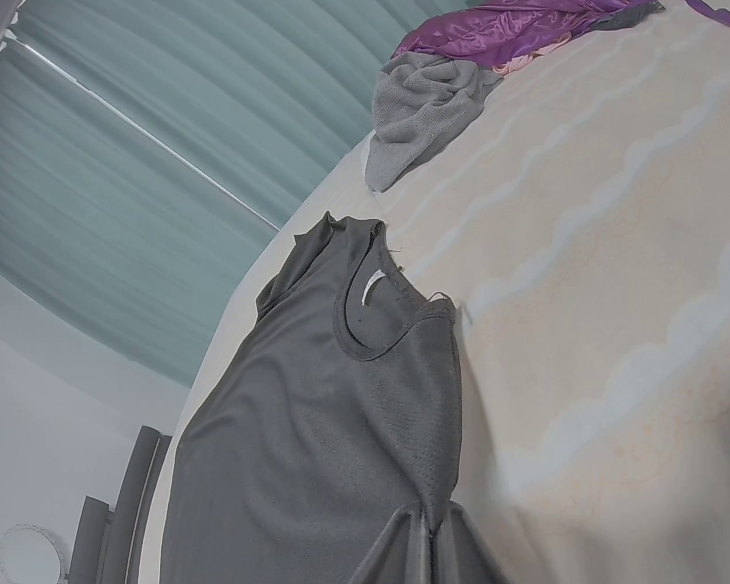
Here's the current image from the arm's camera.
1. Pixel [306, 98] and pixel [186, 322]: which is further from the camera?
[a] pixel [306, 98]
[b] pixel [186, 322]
[b] pixel [186, 322]
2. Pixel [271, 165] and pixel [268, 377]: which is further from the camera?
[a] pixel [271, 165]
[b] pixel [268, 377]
[a] pixel [271, 165]
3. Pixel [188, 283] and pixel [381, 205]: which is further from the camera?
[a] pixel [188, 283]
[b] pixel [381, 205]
[a] pixel [188, 283]
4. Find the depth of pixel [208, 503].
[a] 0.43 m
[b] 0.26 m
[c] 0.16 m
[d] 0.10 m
[b] 0.26 m
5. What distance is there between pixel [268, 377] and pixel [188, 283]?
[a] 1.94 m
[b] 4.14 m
[a] 1.94 m
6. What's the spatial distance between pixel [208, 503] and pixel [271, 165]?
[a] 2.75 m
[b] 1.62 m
[b] 1.62 m
